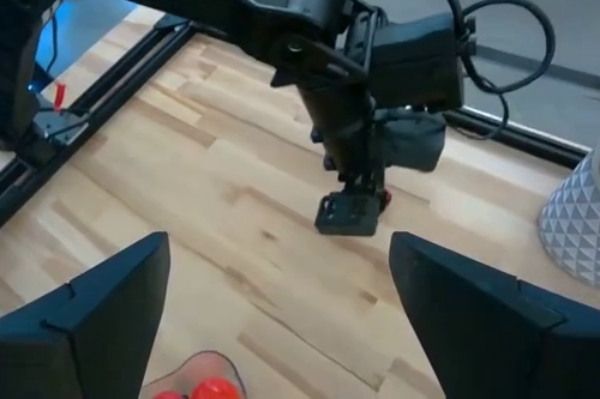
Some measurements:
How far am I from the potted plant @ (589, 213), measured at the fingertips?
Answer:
about 0.395 m
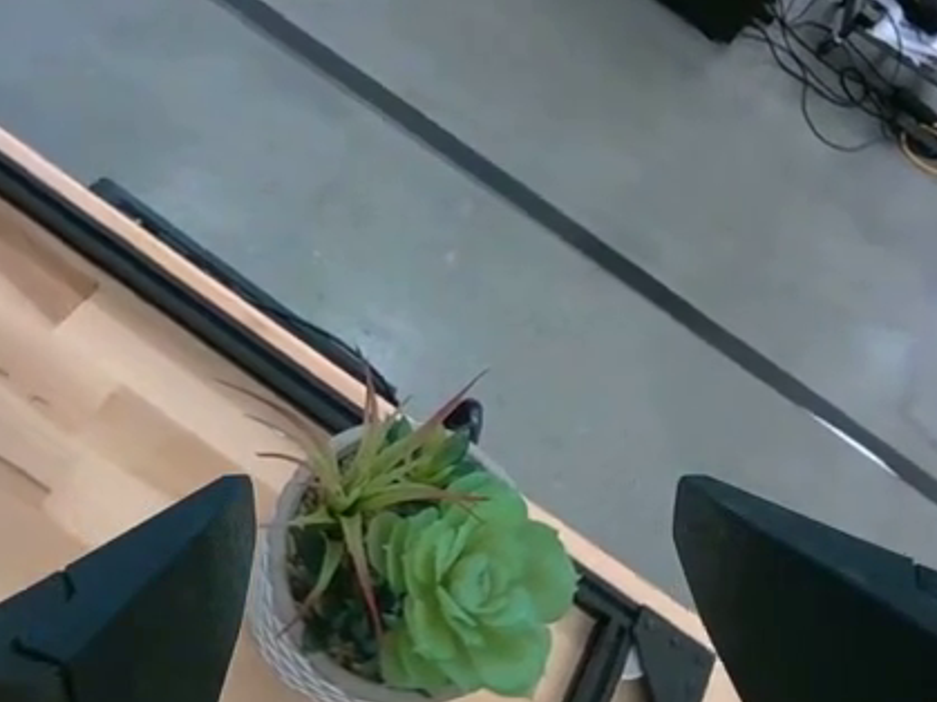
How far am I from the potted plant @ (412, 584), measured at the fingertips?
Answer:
about 0.200 m
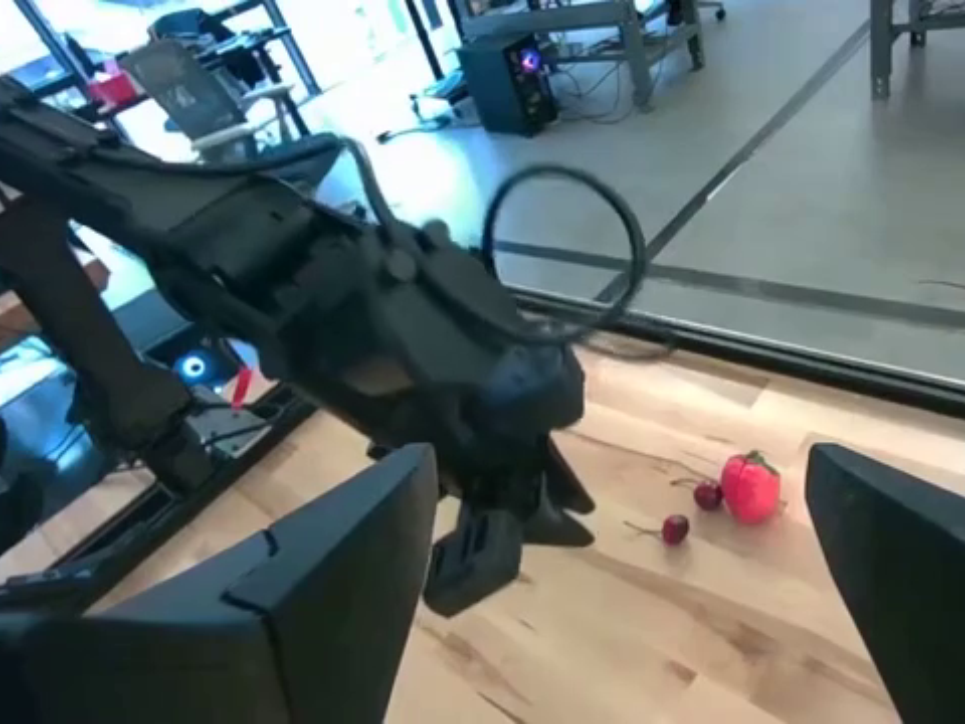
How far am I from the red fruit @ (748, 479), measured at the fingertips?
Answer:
about 0.392 m
